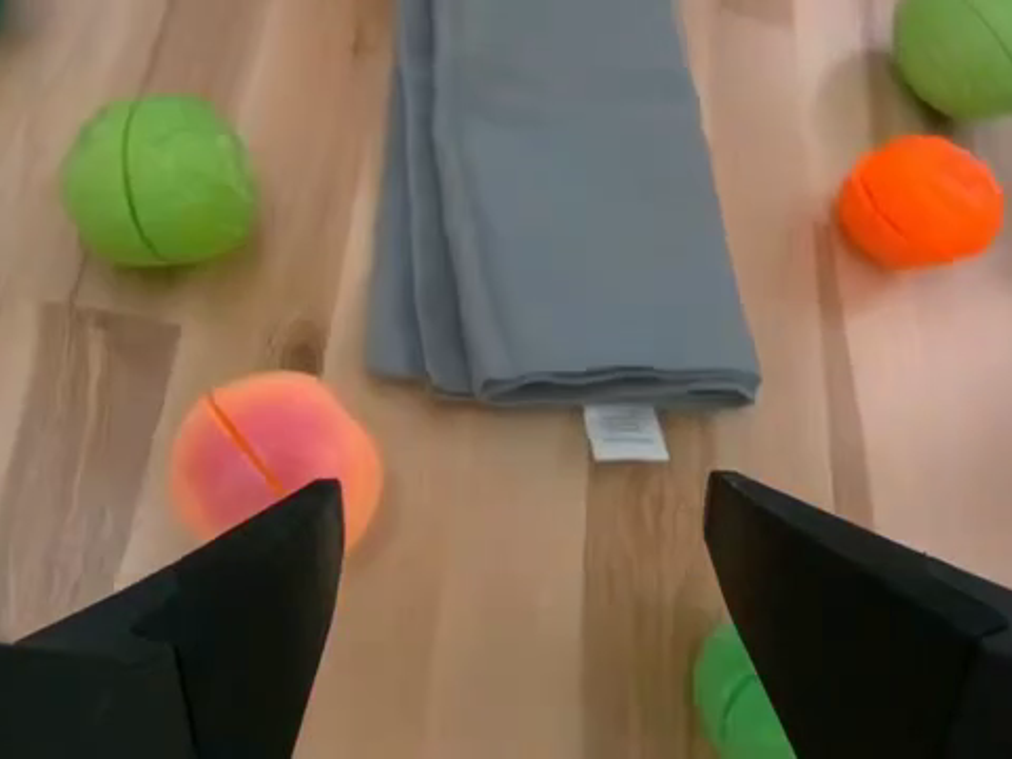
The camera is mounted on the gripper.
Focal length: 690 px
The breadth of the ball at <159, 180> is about 0.049 m.
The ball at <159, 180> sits 0.180 m from the camera.
